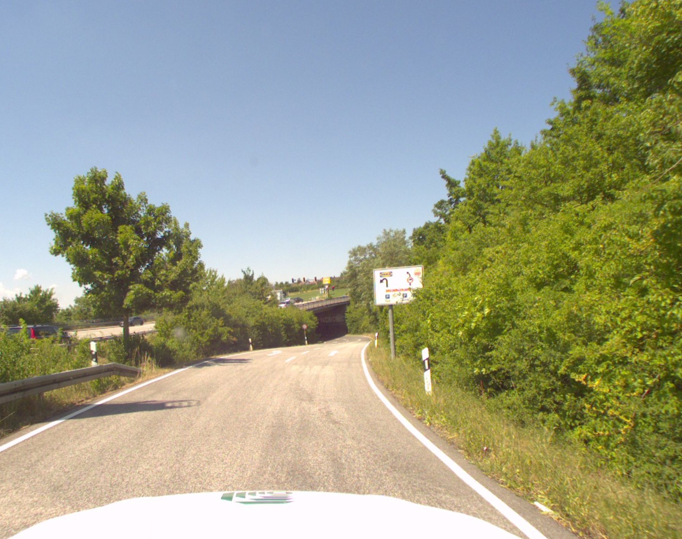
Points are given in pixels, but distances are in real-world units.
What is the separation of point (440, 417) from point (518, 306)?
2616 millimetres

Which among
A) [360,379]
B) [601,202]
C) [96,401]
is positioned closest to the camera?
[601,202]

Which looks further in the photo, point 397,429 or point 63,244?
point 63,244

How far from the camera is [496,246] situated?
14.1 meters

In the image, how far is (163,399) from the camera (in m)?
8.18

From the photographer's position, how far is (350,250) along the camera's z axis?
56234 mm

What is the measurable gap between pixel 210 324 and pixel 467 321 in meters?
18.5

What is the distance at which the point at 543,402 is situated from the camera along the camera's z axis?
7.25m

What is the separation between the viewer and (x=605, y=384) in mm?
5620

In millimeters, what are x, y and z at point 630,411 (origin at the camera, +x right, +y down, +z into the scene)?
(2784, 1422, 4902)

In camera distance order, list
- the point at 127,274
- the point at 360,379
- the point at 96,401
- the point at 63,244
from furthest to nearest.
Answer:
the point at 63,244, the point at 127,274, the point at 360,379, the point at 96,401

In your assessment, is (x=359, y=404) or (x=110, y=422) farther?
(x=359, y=404)

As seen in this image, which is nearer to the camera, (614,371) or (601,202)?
(614,371)

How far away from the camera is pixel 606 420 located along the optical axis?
5.28m

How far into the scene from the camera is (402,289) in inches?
754

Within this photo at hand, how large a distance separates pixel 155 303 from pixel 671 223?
1353cm

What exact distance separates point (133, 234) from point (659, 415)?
1431cm

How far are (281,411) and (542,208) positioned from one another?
26.1ft

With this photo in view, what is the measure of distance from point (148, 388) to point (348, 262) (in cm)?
4783

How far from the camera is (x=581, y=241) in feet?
26.7

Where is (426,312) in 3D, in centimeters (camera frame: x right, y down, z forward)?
(250, 139, 1449)

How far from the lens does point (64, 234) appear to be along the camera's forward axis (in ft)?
49.6

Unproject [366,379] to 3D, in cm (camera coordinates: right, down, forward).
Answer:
(63, 307, 1258)
